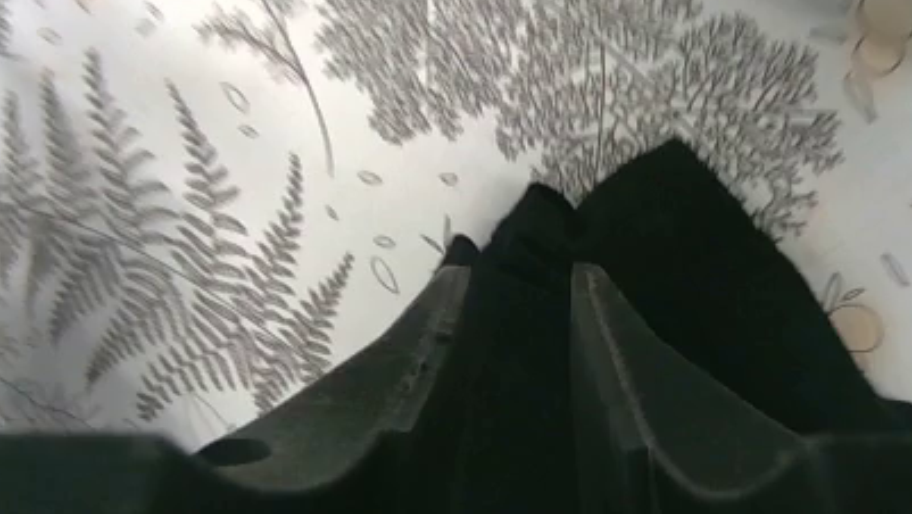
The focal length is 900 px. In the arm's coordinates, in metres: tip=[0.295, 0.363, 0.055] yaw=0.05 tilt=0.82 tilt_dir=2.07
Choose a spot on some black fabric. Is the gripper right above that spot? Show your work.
Black fabric: at (706, 278)
Spot straight below the gripper: (597, 244)
Offset right in the picture ≈ 0.023 m
Offset up in the picture ≈ -0.004 m
Picture right, in the arm's axes = (cos(yaw), sin(yaw)) = (cos(0.05), sin(0.05)) = (0.999, 0.050)
Picture up, in the arm's axes = (-sin(yaw), cos(yaw)) = (-0.050, 0.999)
Move = offset right * picture right + offset up * picture up = 0.023 * (0.999, 0.050) + (-0.004) * (-0.050, 0.999) = (0.023, -0.003) m
Goal = tip + move = (0.295, 0.363) + (0.023, -0.003) = (0.318, 0.360) m
Distance to move = sqrt(0.023^2 + (-0.003)^2) = 0.023 m
Lined up (within 0.02 m)? 0.023 >= 0.02, so no
